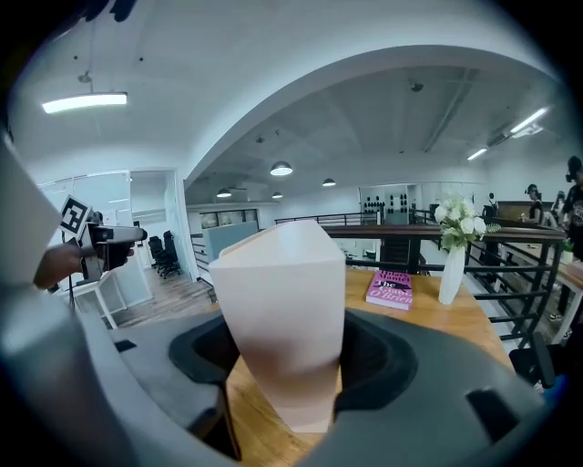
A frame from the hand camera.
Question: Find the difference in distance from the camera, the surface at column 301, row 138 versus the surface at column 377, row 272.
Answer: 9.7 feet

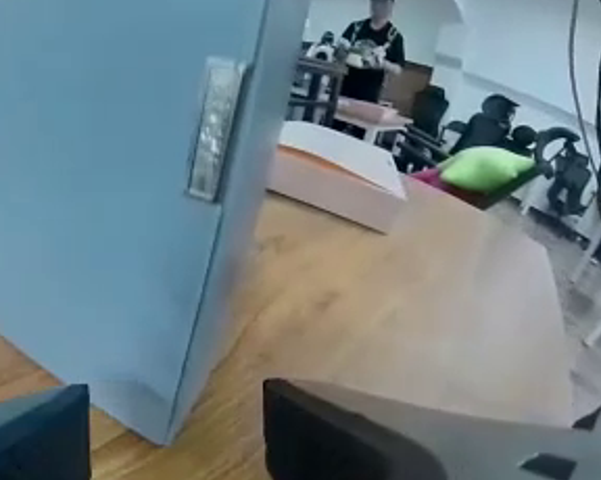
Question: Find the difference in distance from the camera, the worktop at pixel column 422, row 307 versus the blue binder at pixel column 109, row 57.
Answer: 0.9 feet

